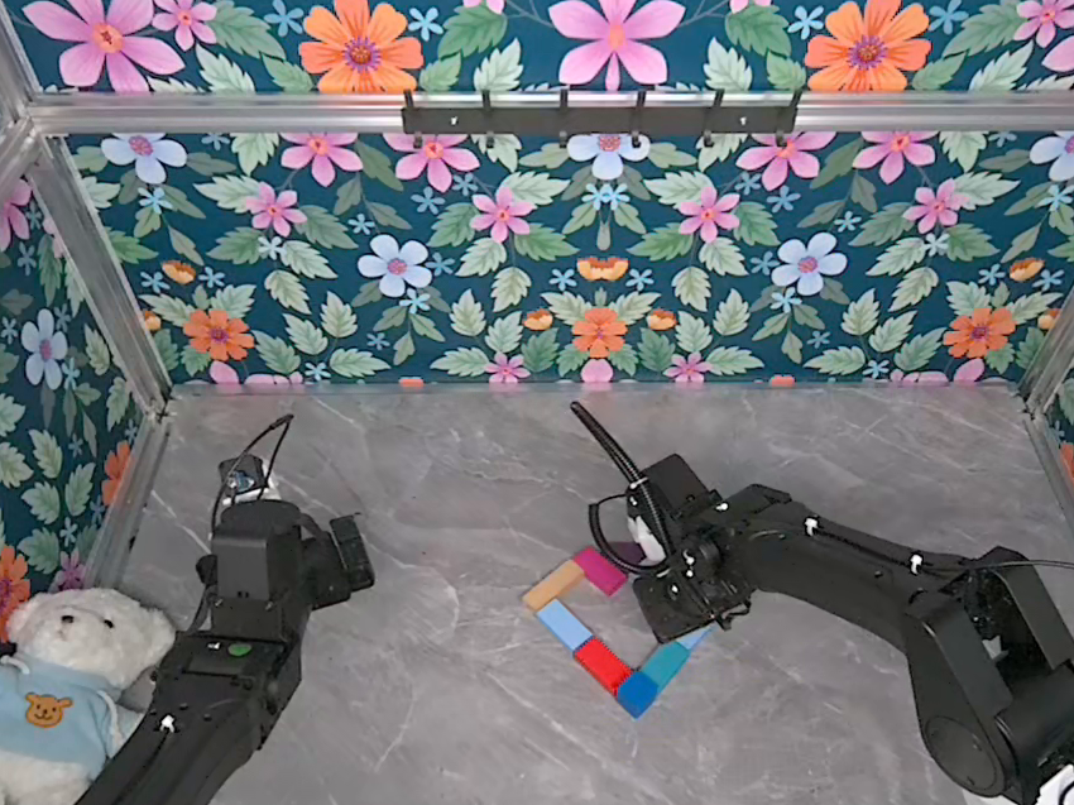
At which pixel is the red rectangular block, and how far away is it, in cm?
(599, 661), 97.9 cm
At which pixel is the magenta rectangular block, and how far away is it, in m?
(597, 568), 1.029 m
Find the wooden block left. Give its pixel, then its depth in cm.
(567, 575), 103.0 cm
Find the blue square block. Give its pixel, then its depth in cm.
(637, 690), 94.6 cm
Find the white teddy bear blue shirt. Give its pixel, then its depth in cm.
(33, 714), 84.9 cm
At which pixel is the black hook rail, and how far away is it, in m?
(425, 110), 0.935 m
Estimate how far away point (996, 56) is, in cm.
92.1
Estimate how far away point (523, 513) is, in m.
1.104
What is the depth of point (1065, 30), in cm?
90.5
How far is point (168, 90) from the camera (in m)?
0.940
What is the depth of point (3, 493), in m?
0.963
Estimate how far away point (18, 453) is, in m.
0.985
